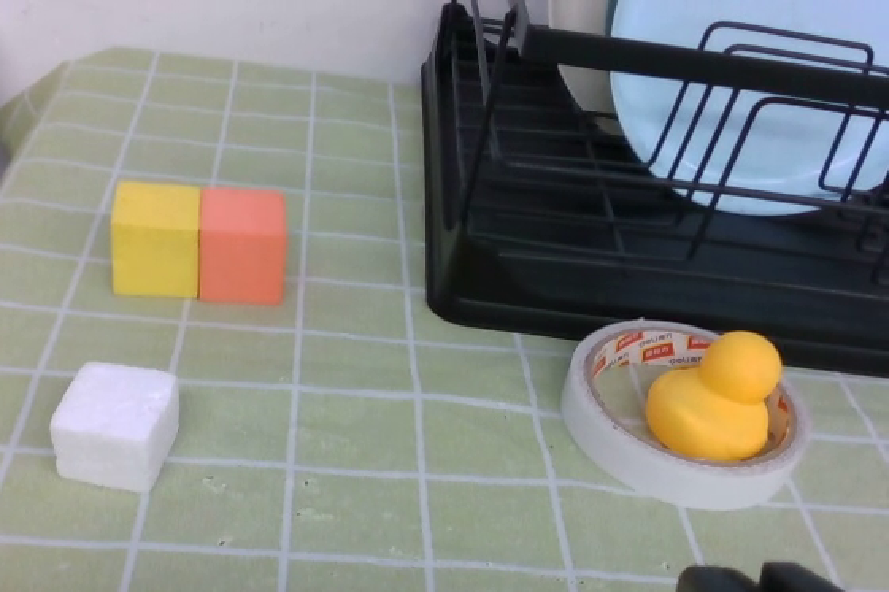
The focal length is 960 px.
**Question:** Which is closer to the camera if you compare the white cube at (115, 426) and the rack at (540, 256)?
**Answer:** Measured from the camera, the closer of the white cube at (115, 426) and the rack at (540, 256) is the white cube.

**Question:** Could you tell me the width of the white cube at (115, 426) in cm?
**Answer:** The real width of the white cube at (115, 426) is roughly 4.1 cm.

